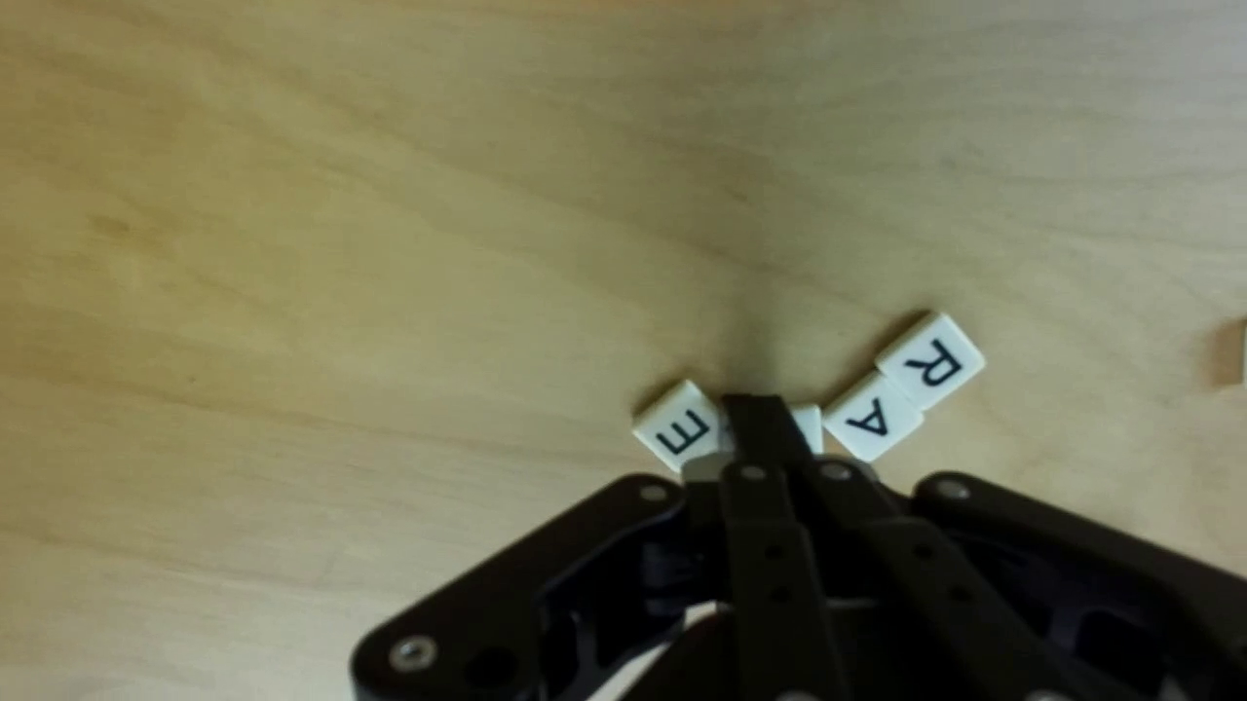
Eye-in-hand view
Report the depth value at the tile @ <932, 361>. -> 16.7 centimetres
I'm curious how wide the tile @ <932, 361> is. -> 1.8 centimetres
